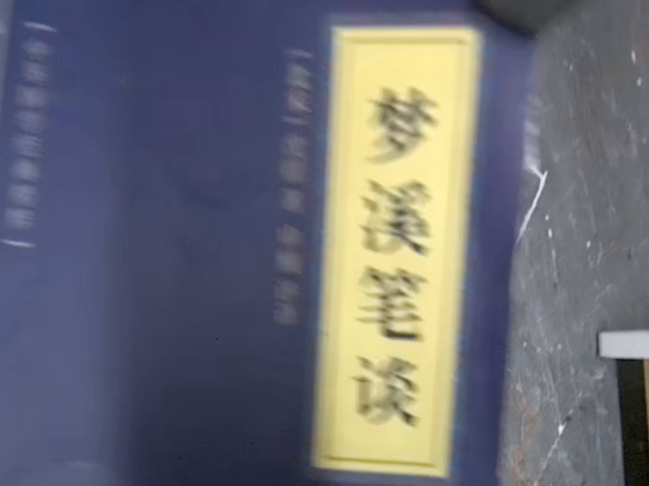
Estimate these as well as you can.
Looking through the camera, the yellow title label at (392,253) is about 0.109 m away.
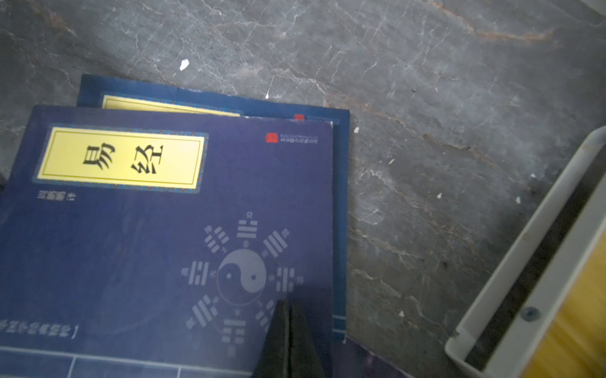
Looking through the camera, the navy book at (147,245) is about 0.109 m away.
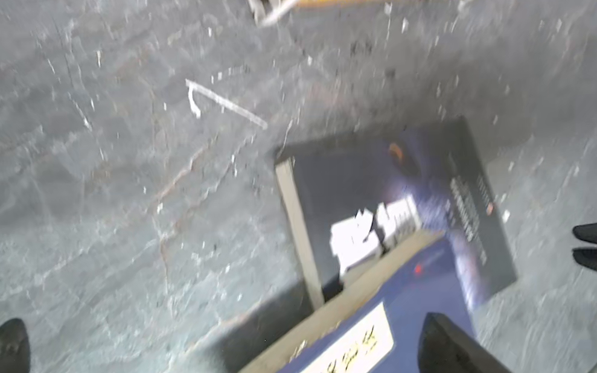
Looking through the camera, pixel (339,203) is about 0.307 m away.
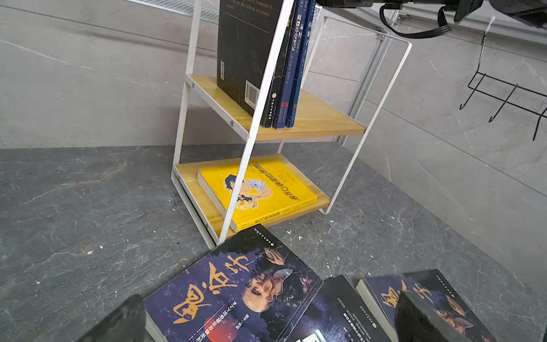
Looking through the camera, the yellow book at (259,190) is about 0.492 m away.
